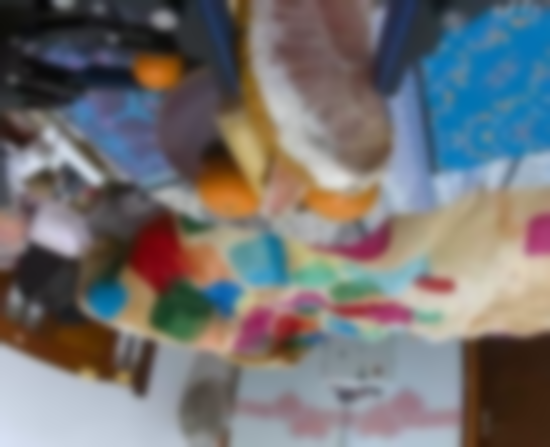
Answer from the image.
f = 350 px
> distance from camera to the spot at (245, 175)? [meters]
0.294 m
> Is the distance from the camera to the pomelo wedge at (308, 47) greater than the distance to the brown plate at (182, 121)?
nope
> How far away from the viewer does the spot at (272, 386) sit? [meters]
2.108 m
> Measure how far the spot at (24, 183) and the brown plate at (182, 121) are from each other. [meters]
0.729 m
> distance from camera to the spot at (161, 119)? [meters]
0.261 m
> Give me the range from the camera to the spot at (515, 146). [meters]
0.256 m
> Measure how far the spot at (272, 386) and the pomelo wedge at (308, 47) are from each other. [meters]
2.296 m
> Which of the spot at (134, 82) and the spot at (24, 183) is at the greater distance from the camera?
the spot at (24, 183)
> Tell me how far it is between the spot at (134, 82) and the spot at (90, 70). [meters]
0.035 m
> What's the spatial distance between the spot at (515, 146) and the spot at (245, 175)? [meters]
0.244 m
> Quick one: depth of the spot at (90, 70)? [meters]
0.203 m
